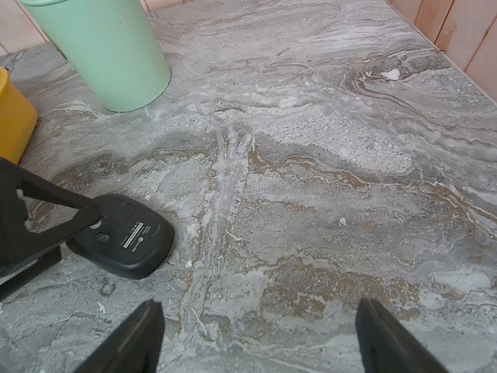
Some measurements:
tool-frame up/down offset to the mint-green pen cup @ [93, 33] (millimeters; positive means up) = 74
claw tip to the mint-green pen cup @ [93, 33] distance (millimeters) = 319
